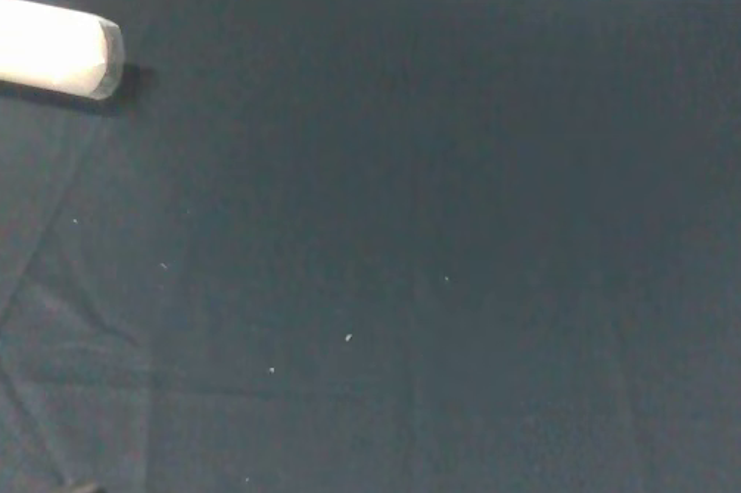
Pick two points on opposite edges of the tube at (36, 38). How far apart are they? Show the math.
Real size ≈ 5.0 cm
Edge pixels: (27, 87), (43, 5)
Size in the image = √((43 - 27)² + (87 - 5)²) = 84 px
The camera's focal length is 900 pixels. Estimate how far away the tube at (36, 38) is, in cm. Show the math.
Distance from the camera = focal length × real size / size in the image = 900 × 5.0 / 84 = 53.6 cm
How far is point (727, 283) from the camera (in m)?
0.468
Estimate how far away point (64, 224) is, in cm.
49.0
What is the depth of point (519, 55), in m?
0.586
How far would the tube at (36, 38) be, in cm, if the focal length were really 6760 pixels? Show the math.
Distance from the camera = focal length × real size / size in the image = 6760 × 5.0 / 84 = 402.4 cm
